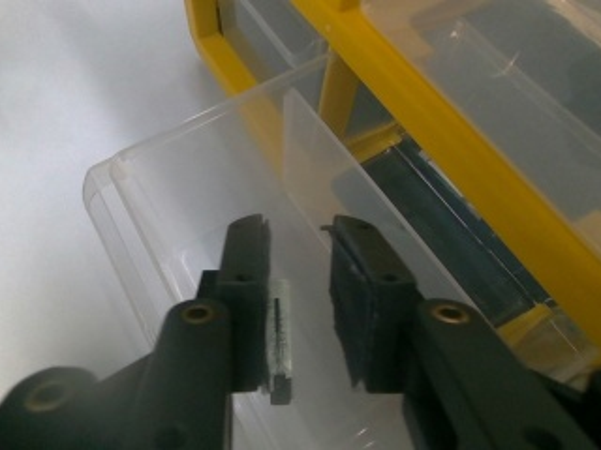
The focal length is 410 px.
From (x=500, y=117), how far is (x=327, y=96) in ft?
0.242

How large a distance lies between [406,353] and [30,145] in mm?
262

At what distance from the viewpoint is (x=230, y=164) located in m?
0.246

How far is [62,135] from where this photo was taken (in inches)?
9.69

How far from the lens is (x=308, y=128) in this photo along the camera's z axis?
0.145 metres

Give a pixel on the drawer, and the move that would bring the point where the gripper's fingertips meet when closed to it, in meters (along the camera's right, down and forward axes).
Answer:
[201, 186], offset (-0.057, -0.029, 0.124)

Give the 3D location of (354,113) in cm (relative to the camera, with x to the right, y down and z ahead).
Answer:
(2.4, -5.1, 19.0)

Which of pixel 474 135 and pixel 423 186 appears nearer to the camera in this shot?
pixel 474 135

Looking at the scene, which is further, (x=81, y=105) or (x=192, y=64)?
(x=192, y=64)

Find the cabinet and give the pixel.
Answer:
(464, 120)

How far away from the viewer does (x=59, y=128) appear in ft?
0.814

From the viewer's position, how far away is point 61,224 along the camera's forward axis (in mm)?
221

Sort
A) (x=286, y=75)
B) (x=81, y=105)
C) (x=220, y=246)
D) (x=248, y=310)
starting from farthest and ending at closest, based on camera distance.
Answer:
(x=81, y=105), (x=220, y=246), (x=286, y=75), (x=248, y=310)

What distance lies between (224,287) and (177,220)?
0.543 feet

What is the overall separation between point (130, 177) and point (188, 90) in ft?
0.539

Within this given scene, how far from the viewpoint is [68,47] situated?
278mm

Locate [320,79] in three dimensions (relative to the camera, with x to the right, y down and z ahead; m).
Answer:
(0.007, -0.054, 0.154)

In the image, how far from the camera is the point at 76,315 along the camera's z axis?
20.0 cm

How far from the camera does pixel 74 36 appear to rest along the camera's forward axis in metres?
0.284
